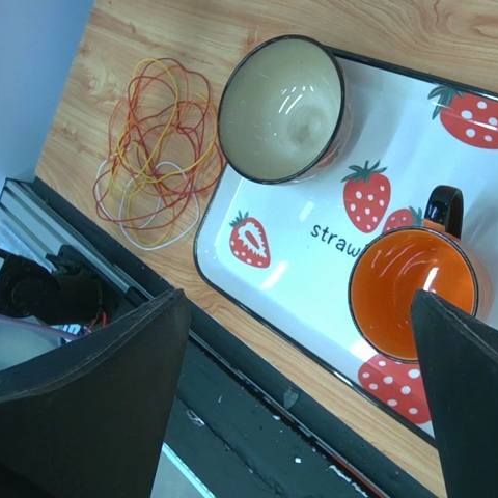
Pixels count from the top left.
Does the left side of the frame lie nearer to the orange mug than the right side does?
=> no
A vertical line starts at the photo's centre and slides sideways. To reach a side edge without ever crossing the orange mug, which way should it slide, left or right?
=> left
